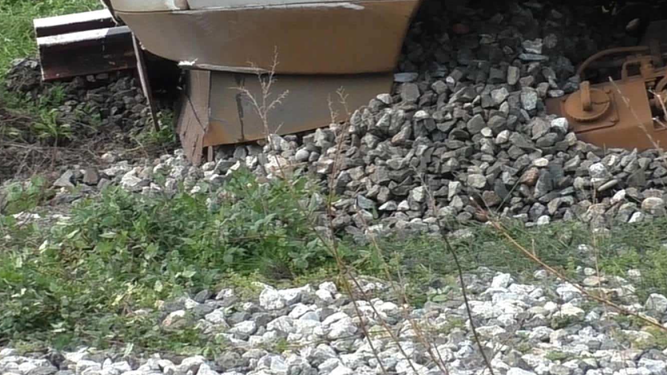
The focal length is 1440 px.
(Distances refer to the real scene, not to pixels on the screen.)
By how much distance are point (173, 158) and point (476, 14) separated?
4.56 feet

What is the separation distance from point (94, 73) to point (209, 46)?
1312 millimetres

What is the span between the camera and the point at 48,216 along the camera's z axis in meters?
5.47

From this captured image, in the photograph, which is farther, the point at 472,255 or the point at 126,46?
the point at 126,46

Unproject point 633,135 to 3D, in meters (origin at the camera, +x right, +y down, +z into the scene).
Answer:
(1.14, -0.20, 5.50)

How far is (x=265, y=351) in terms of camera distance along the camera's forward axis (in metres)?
4.05

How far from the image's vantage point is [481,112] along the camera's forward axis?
5441 millimetres

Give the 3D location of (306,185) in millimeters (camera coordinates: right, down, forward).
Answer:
(-96, -9, 5150)

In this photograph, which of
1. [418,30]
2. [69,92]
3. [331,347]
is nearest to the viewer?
[331,347]

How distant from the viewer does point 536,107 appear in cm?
548

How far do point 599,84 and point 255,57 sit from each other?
1452 mm

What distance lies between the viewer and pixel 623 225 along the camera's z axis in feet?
16.5

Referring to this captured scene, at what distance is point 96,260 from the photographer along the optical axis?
470cm

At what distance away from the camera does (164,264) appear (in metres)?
4.72

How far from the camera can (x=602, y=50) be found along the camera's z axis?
599 centimetres

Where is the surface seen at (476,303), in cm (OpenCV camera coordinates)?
(43, 34, 431)

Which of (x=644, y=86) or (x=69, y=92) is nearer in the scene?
(x=644, y=86)

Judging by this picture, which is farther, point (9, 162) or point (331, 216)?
point (9, 162)

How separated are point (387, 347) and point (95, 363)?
2.62 feet

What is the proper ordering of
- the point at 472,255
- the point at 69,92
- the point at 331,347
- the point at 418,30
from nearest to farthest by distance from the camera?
the point at 331,347 < the point at 472,255 < the point at 418,30 < the point at 69,92

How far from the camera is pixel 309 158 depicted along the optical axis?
5.53 metres

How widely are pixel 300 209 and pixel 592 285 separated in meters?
1.11

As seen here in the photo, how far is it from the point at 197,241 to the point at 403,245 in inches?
27.4
